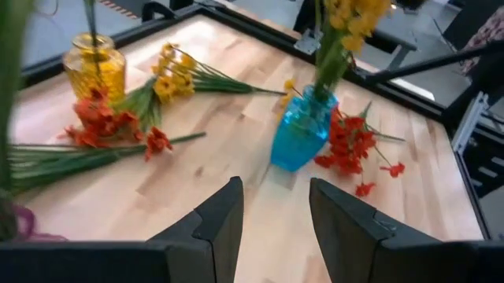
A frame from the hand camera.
**Horizontally in the image, which side of the amber vase @ (90, 78) is the gripper on?**
right

**Please determine whether the blue vase @ (302, 136) is within 4 in of the gripper's fingertips in straight-line distance. (Y/N)**
N

**In the image, is the amber vase @ (90, 78) down or up with respect to the blue vase @ (302, 136)?**
up

